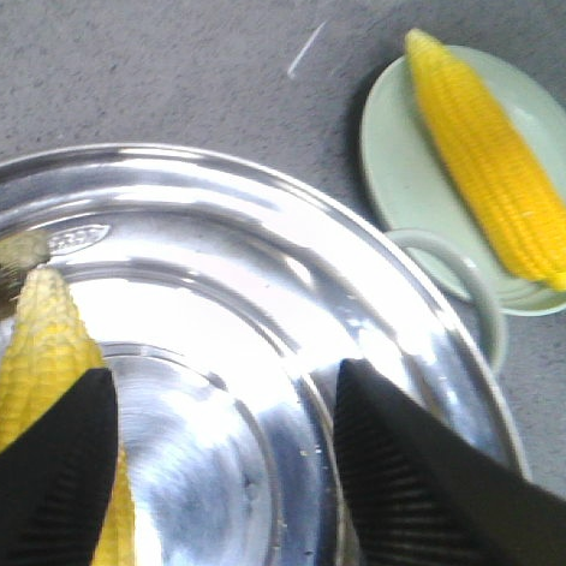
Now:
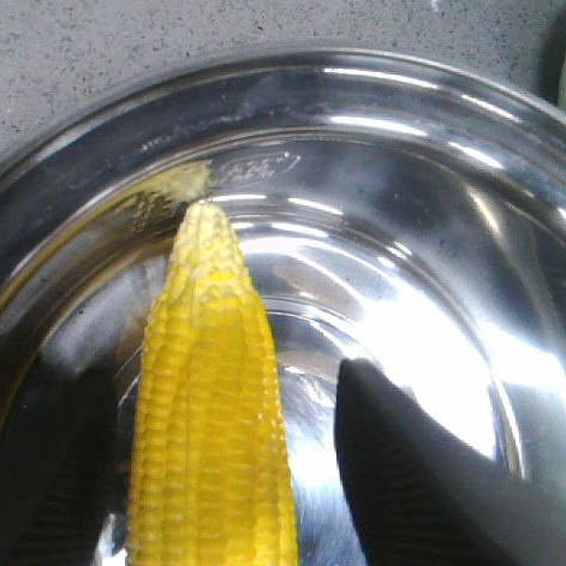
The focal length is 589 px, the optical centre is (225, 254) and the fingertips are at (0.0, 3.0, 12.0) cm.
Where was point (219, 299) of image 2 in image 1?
[54, 348]
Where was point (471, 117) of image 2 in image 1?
[236, 189]
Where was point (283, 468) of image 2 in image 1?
[119, 484]
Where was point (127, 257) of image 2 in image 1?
out of view
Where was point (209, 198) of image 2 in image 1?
[47, 264]
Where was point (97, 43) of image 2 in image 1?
out of view
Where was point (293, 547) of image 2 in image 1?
[132, 550]
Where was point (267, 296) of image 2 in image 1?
[109, 343]
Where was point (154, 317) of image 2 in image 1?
[0, 370]
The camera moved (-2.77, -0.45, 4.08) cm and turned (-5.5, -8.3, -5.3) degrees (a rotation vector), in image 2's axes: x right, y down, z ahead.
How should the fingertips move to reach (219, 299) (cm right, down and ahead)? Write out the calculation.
Match in image 1: (54, 348)
Lens distortion: small
Without the rotation = (54, 348) rotated by (5.5, 8.3, 5.3) degrees = (139, 277)
Parallax in x = 139 - 219 = -80 px
Pixels from centre = 139 - 225 = -86 px
Depth = (focal length * move right - pixels from centre * move ahead) / parallax = (589 * (-2.77) - (-86) * 4.08) / (-80) = (-1631.53 - (-350.88)) / (-80) = -1280.65 / (-80) = 16.0 cm
Right of the camera = (x - centre x) * depth / focal length = (219 - 225) * 16.0 / 589 = -0.2 cm
Down from the camera = (y - centre y) * depth / focal length = (299 - 254) * 16.0 / 589 = 1.2 cm
Offset = (right, down, depth) - fingertips = (-0.2, 1.2, 16.0) - (0.0, 3.0, 12.0) = (-0.2, -1.8, 4.0) cm
Between the fingers? no
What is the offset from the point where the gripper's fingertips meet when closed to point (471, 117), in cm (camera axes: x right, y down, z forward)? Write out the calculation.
Match in image 1: (236, 189)
Lens distortion: small
Without the rotation = (236, 189) rotated by (5.5, 8.3, 5.3) degrees = (332, 135)
Parallax in x = 332 - 471 = -139 px
Pixels from centre = 332 - 225 = 107 px
Depth = (focal length * move right - pixels from centre * move ahead) / parallax = (589 * (-2.77) - 107 * 4.08) / (-139) = (-1631.53 - 436.56) / (-139) = -2068.09 / (-139) = 14.9 cm
Right of the camera = (x - centre x) * depth / focal length = (471 - 225) * 14.9 / 589 = 6.2 cm
Down from the camera = (y - centre y) * depth / focal length = (117 - 254) * 14.9 / 589 = -3.5 cm
Offset = (right, down, depth) - fingertips = (6.2, -3.5, 14.9) - (0.0, 3.0, 12.0) = (6.2, -6.5, 2.9) cm
Between the fingers? no
